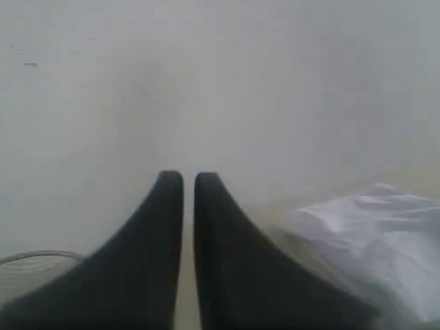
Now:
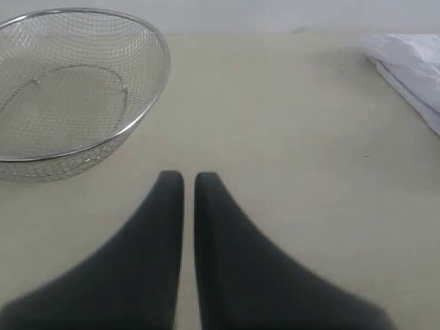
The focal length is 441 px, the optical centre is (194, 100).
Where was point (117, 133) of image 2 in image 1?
out of view
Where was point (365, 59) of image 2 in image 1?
[289, 237]
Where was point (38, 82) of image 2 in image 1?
out of view
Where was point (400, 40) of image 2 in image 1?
[312, 215]
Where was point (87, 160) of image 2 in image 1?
out of view
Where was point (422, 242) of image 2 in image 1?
out of view
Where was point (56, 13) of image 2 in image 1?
out of view
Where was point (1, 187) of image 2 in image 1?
out of view
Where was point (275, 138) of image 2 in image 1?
out of view
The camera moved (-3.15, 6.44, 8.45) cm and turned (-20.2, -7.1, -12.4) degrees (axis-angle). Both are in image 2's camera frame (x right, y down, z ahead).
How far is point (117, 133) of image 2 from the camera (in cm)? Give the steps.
Same point in image 1: out of view, so can't triangulate
Depth ~ 36.9 cm
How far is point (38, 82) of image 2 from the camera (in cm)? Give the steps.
Same point in image 1: out of view, so can't triangulate
Depth ~ 53.0 cm
